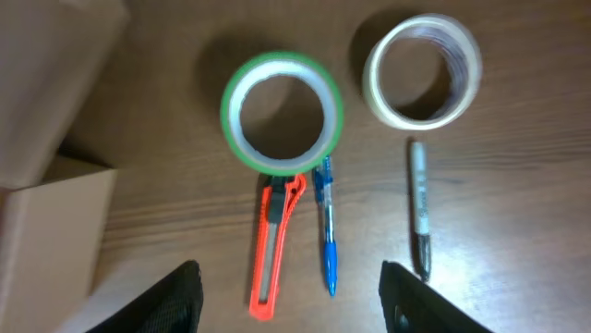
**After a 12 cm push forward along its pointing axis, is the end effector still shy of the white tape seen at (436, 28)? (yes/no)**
yes

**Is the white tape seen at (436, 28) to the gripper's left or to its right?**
right

